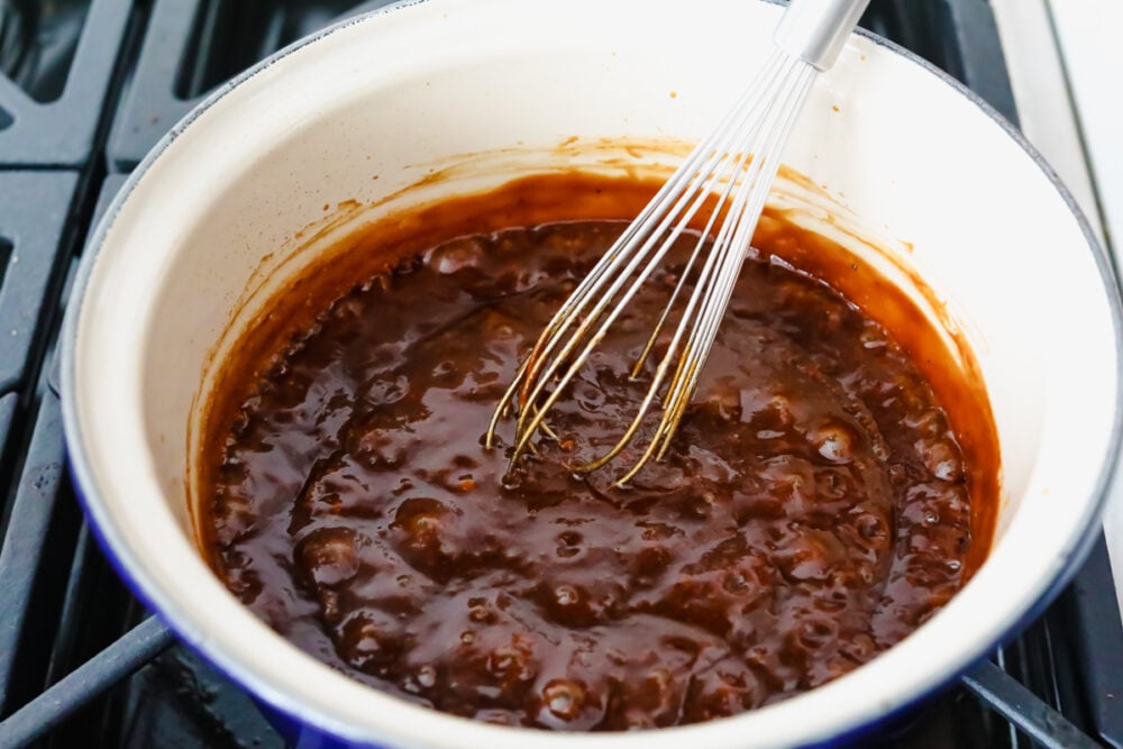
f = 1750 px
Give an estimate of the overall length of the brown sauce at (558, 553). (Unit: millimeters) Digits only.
177
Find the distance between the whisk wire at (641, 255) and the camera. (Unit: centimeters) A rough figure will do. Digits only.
40
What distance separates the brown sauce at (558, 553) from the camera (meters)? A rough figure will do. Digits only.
0.38
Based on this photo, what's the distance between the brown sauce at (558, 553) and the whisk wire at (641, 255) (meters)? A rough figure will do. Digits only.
0.07
